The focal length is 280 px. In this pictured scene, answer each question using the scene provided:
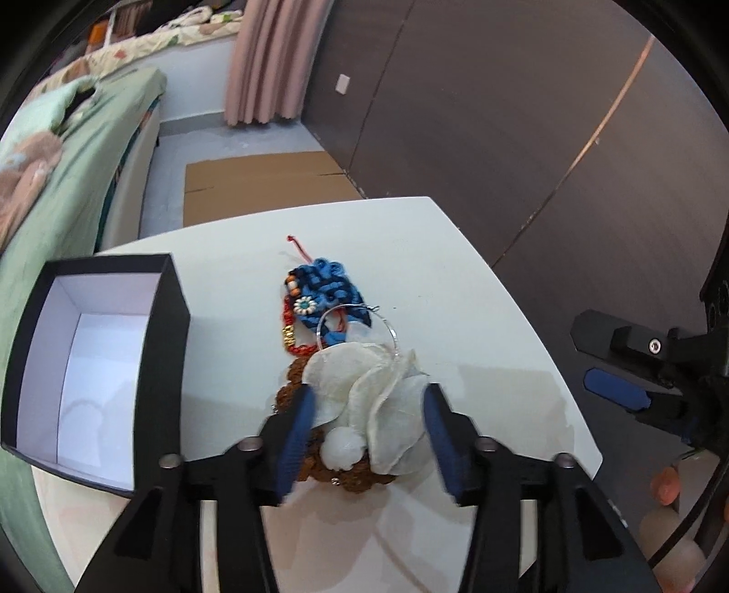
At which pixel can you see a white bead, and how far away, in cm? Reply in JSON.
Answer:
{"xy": [342, 449], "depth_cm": 10.5}

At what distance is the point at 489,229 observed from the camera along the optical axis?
0.616 metres

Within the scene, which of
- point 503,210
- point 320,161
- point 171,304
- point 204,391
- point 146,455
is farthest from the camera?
point 320,161

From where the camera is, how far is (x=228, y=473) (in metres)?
0.062

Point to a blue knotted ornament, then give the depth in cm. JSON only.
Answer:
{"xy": [326, 292], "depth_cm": 18.1}

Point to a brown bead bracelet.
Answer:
(291, 388)

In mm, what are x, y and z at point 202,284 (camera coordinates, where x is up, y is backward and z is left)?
(24, -174, 116)

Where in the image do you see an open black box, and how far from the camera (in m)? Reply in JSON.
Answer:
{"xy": [164, 365], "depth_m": 0.109}

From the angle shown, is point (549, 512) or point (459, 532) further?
point (459, 532)

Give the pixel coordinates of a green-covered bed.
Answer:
[68,192]

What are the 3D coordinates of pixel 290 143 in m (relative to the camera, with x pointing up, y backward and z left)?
(0.848, -1.146, 0.372)

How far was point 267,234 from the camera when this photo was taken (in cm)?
21.5

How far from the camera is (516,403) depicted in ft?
0.645

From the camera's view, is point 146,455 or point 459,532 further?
point 459,532

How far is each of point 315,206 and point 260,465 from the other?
0.764 feet

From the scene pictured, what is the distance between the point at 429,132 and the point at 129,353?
834 mm

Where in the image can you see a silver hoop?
[359,319]

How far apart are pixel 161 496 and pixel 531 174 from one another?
68.7cm

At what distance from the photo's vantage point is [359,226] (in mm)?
250

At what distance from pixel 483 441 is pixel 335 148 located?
4.288 ft

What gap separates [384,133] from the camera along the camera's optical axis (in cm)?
81.5

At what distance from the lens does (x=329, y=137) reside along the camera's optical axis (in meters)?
1.115

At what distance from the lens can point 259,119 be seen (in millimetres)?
1115
